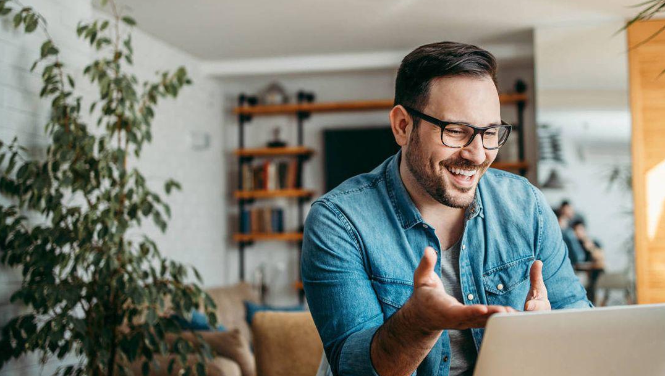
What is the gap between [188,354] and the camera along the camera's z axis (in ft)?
9.91

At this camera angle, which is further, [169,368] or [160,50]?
[160,50]

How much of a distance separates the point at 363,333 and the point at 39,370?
7.28 ft

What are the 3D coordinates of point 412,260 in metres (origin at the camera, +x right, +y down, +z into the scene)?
(0.17, 0.15, 1.48)

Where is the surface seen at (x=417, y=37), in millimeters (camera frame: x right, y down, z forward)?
(619, -1098, 5091)

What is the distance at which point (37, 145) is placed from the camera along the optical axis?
303 centimetres

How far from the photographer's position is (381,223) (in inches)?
58.9

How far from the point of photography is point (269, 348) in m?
2.57

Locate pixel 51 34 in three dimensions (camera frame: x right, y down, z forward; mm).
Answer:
(-1211, -664, 3133)

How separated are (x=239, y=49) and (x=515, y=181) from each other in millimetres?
4065

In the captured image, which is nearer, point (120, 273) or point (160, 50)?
point (120, 273)

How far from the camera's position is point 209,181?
19.6 feet

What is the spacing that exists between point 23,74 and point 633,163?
353 cm

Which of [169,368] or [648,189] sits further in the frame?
[648,189]

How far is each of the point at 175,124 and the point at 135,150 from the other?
239 cm

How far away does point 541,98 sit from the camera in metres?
4.74

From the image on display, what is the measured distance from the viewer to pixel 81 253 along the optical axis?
8.95ft

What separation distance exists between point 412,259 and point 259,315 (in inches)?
49.0

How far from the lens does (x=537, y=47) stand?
473 centimetres

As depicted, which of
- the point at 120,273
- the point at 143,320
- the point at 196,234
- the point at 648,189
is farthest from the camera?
the point at 196,234

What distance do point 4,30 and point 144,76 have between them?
6.95 feet

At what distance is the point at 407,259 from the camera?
1486 millimetres

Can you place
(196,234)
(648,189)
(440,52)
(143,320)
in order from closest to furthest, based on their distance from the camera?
(440,52), (143,320), (648,189), (196,234)
